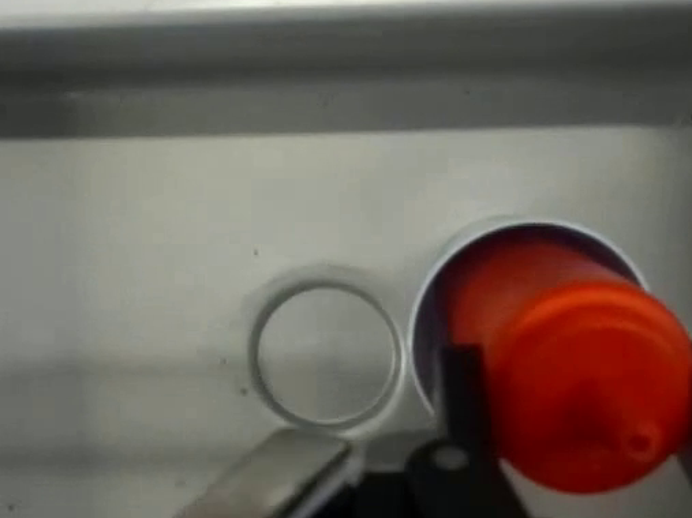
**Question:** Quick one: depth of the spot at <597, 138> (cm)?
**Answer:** 25.4

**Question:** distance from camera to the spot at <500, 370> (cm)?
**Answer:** 15.1

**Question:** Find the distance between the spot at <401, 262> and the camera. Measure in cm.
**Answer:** 26.4

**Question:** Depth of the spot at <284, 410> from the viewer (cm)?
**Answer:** 27.3

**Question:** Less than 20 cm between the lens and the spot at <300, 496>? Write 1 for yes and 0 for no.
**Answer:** 1

